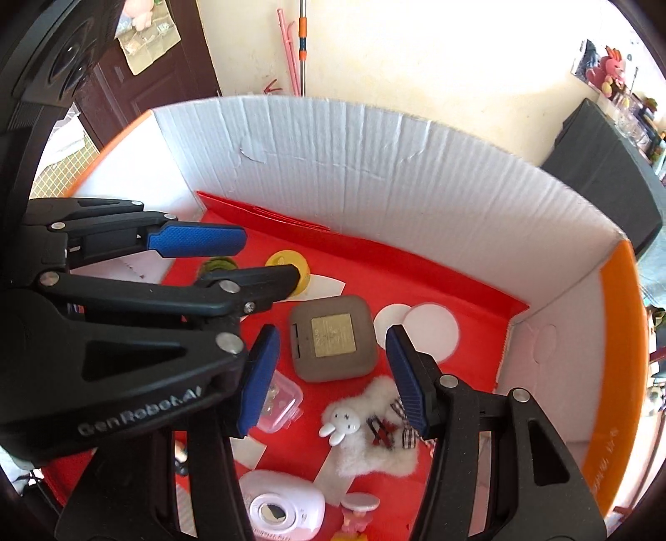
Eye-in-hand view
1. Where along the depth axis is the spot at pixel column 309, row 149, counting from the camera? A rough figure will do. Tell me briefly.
I'd estimate 12 centimeters.
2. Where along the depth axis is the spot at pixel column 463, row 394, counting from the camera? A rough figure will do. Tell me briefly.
I'd estimate 7 centimeters.
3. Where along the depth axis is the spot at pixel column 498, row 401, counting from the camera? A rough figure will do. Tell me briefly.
I'd estimate 7 centimeters.
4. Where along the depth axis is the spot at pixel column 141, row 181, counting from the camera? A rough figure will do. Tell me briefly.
I'd estimate 13 centimeters.
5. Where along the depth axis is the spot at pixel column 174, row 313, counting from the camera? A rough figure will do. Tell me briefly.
I'd estimate 7 centimeters.
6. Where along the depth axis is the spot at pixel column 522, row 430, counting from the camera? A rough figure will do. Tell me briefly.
I'd estimate 5 centimeters.
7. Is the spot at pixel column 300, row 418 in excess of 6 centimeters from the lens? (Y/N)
Y.
